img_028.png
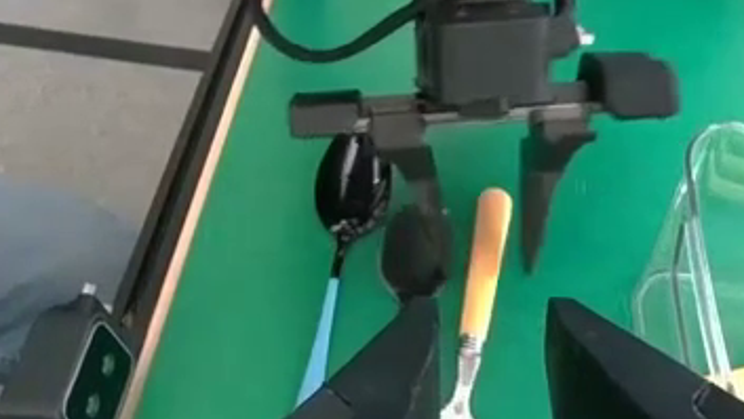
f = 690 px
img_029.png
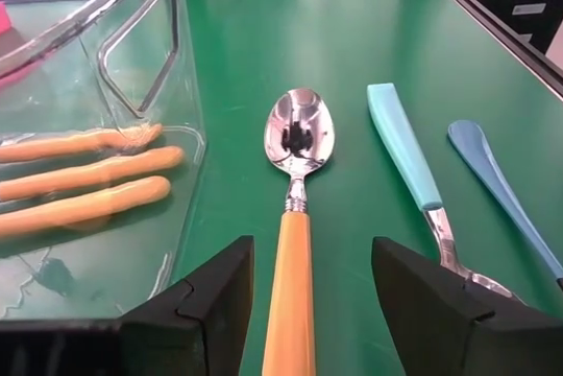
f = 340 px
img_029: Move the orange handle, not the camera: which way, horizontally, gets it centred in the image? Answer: Right.
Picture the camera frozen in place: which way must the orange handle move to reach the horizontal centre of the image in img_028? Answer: Left.
